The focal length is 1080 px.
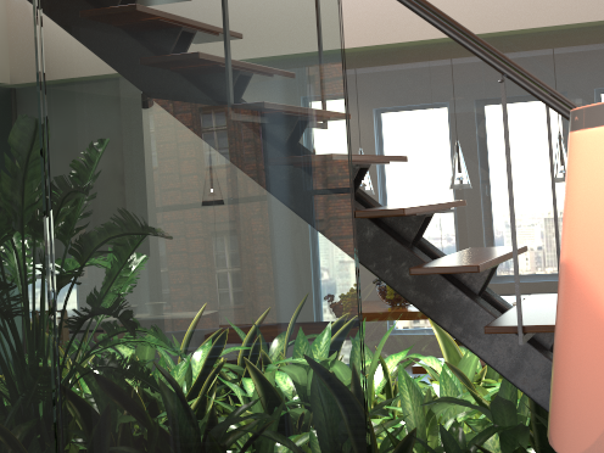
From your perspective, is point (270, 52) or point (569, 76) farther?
point (569, 76)

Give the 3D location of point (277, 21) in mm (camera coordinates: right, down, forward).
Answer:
(-66, -542, 2829)

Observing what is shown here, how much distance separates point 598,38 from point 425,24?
81cm

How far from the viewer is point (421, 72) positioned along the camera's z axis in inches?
206

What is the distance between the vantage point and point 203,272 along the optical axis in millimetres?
2943

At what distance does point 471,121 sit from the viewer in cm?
514

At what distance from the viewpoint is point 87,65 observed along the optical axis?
9.99 ft

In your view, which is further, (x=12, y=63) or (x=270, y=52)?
(x=12, y=63)

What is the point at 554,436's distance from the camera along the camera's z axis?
2.55 feet

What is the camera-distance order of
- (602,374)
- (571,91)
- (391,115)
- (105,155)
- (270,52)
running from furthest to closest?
(391,115)
(571,91)
(105,155)
(270,52)
(602,374)

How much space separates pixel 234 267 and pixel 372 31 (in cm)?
253

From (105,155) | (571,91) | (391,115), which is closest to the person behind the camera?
(105,155)

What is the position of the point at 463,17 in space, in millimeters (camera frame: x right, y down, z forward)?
(758, -980, 4985)

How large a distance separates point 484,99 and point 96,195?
2573 millimetres

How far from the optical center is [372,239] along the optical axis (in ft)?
10.8

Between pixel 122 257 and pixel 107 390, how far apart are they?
37 cm

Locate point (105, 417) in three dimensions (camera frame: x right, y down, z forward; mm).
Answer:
(-540, 522, 3076)

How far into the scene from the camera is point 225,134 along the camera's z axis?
9.52 feet

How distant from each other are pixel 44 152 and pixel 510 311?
1435 millimetres

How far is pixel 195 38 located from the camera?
9.58 ft

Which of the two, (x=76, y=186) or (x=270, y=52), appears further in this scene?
(x=76, y=186)

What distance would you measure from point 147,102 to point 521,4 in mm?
2480

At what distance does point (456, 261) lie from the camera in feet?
10.3
